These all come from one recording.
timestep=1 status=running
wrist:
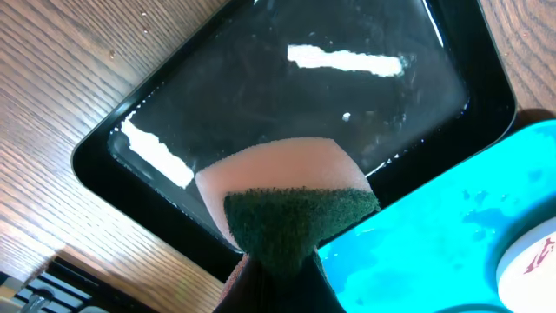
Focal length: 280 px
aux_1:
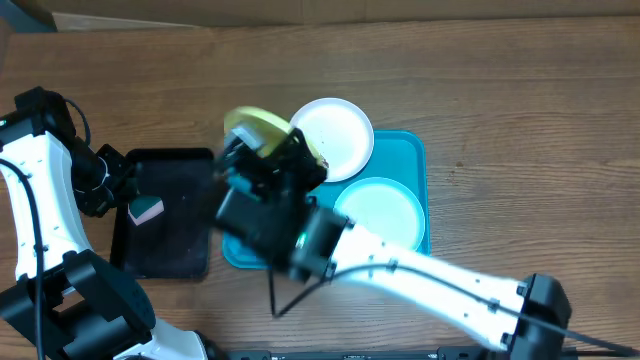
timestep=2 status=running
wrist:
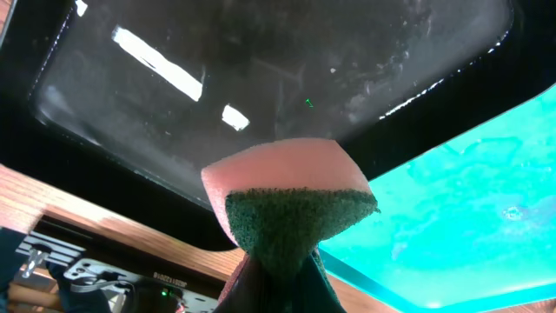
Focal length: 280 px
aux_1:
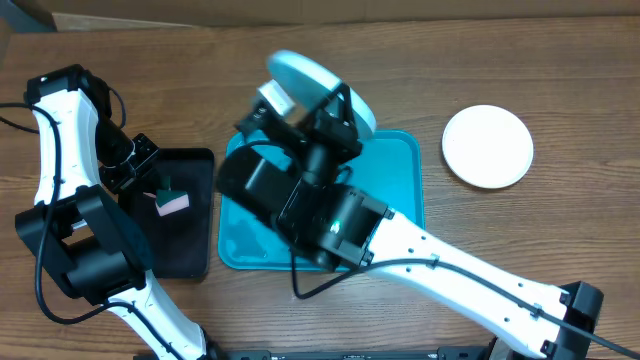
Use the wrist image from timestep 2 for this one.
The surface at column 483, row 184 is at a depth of 24.0cm.
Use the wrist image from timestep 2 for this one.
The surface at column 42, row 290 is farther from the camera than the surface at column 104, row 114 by 97.1cm.
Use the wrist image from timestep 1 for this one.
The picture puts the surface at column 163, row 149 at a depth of 23.0cm.
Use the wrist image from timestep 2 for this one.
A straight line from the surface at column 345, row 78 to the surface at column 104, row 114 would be 16.1cm long.
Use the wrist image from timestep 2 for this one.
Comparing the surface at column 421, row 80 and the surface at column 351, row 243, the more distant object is the surface at column 351, row 243.
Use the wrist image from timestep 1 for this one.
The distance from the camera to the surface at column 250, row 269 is 7.3cm.
